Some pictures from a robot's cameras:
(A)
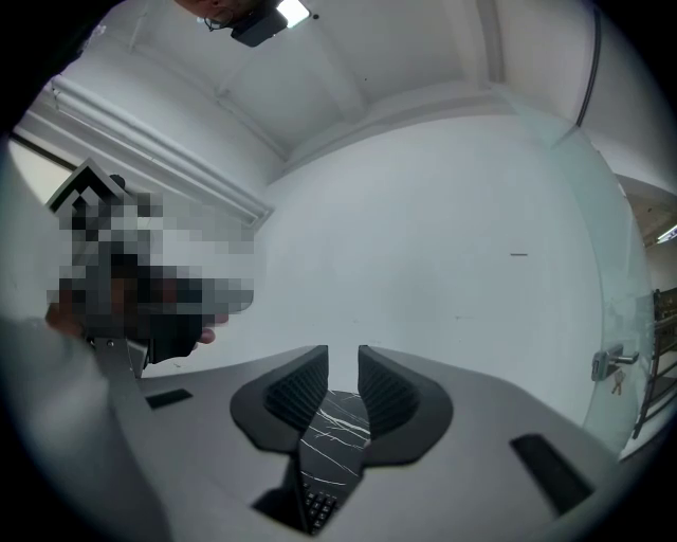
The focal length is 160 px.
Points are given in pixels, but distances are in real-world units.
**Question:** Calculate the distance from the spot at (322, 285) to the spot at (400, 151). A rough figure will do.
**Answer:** Around 101 cm.

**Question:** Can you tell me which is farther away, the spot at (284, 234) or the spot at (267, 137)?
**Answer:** The spot at (267, 137).

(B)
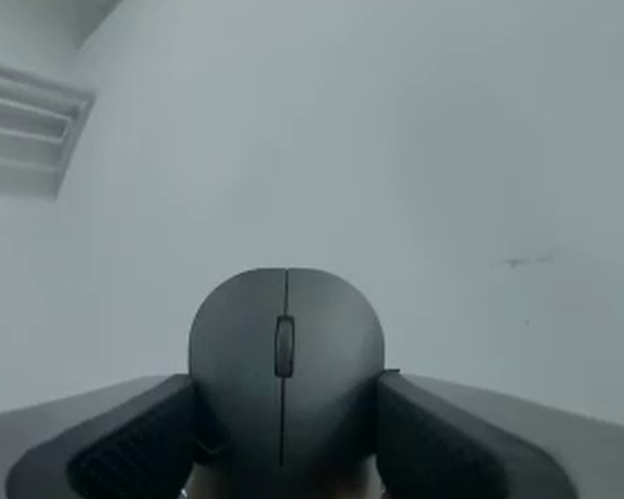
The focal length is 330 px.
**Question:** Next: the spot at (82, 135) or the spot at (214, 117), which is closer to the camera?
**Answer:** The spot at (214, 117).

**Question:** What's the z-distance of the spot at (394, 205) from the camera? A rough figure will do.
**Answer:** Around 61 cm.

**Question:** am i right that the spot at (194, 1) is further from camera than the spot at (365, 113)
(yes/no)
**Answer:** Yes.

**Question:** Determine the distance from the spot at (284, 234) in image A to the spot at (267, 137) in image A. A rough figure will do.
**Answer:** Around 163 cm.

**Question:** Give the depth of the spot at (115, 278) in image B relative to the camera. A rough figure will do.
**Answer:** Around 114 cm.

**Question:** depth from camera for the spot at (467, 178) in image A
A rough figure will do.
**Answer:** Around 63 cm.

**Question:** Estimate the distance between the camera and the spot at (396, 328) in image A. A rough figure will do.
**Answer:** Around 68 cm.

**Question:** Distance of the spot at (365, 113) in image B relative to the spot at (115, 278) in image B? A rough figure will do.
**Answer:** Around 107 cm.

